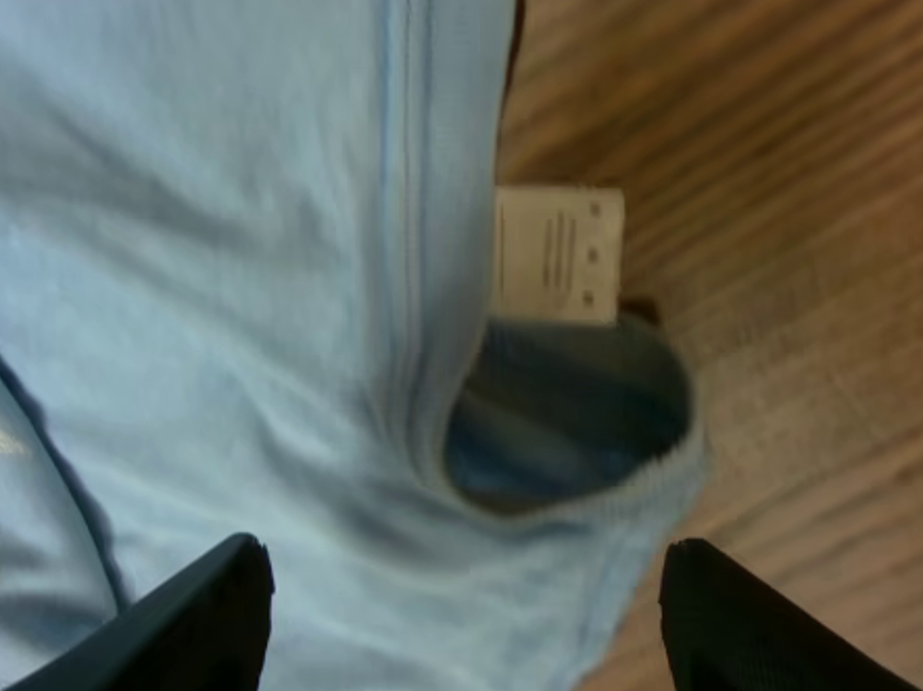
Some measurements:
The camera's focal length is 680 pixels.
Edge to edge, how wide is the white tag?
25 mm.
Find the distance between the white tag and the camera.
137 mm.
